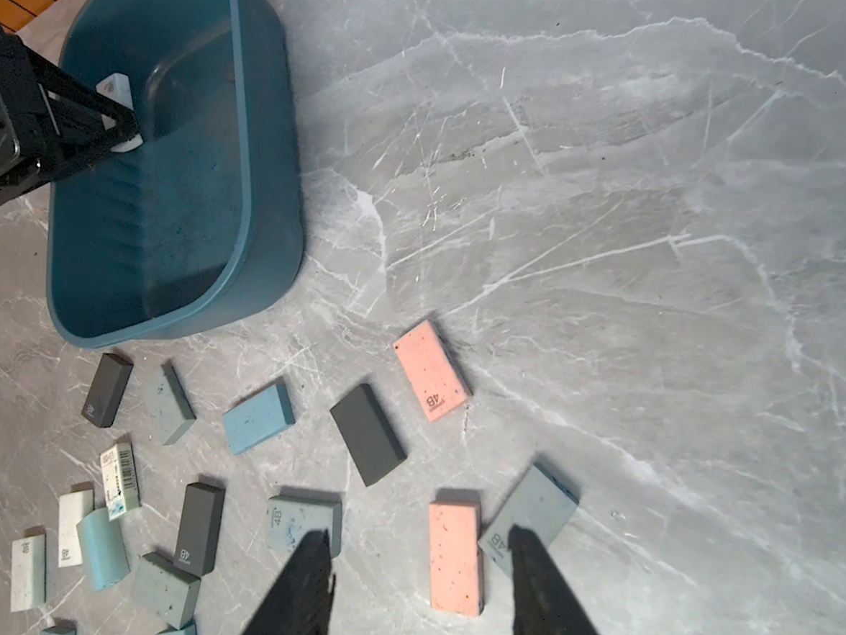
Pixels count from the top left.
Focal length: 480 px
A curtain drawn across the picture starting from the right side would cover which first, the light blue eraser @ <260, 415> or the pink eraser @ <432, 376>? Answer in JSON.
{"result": "the pink eraser"}
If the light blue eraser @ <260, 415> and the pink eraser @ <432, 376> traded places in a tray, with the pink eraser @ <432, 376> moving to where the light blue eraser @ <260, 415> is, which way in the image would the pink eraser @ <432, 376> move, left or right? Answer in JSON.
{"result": "left"}
